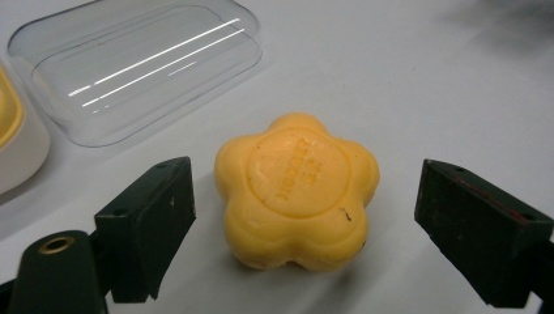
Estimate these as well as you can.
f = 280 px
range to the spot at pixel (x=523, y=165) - 20.5 cm
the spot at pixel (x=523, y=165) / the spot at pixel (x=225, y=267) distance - 22.1 cm
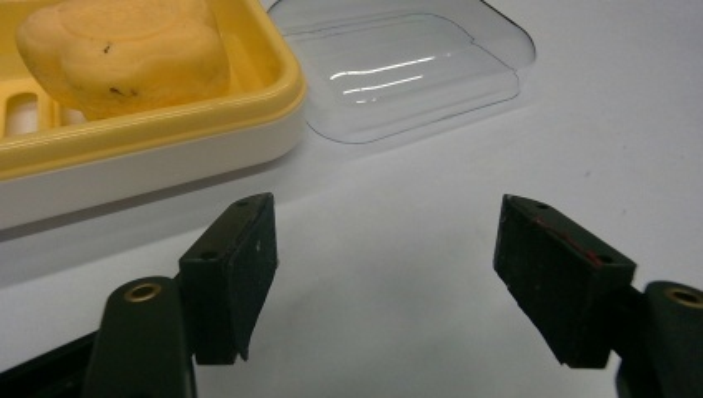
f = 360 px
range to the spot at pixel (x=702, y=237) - 22.2 cm
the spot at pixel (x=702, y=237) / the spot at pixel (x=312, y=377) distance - 24.9 cm
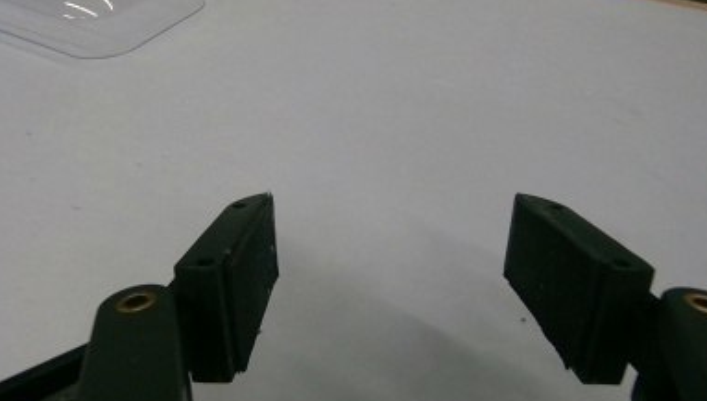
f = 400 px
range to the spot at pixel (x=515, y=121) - 23.7 cm
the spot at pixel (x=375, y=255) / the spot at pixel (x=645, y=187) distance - 15.2 cm
